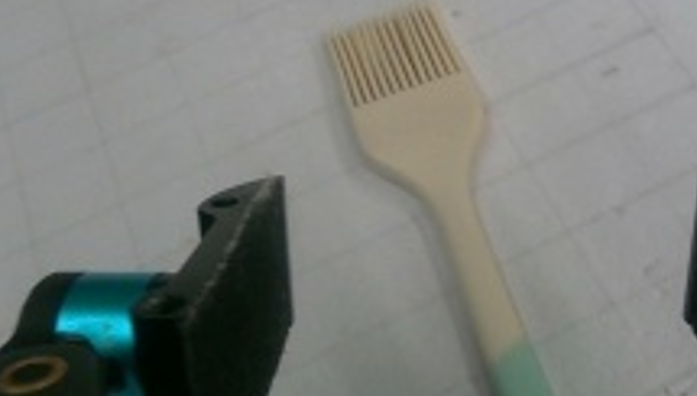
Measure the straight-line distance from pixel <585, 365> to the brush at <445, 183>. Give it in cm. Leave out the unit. 5.1
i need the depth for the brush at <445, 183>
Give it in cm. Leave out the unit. 16.2
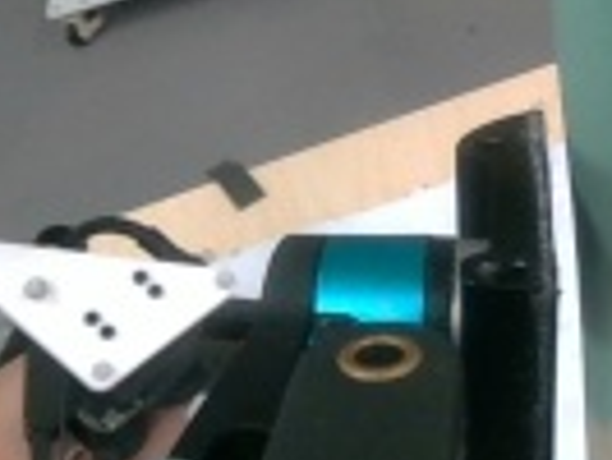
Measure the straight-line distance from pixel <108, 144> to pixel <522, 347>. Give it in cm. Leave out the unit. 184.3
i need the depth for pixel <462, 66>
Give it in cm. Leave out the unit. 170.9
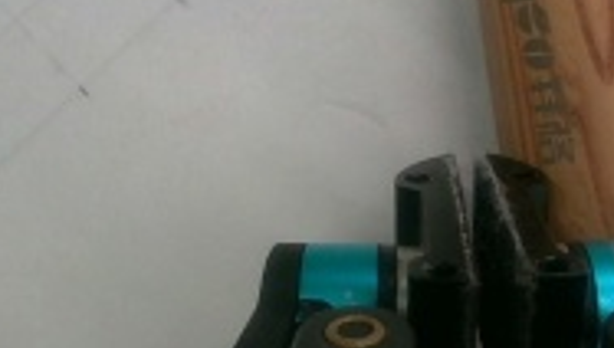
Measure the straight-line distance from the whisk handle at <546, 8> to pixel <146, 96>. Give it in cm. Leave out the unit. 7.0
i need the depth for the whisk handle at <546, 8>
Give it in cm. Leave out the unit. 9.9
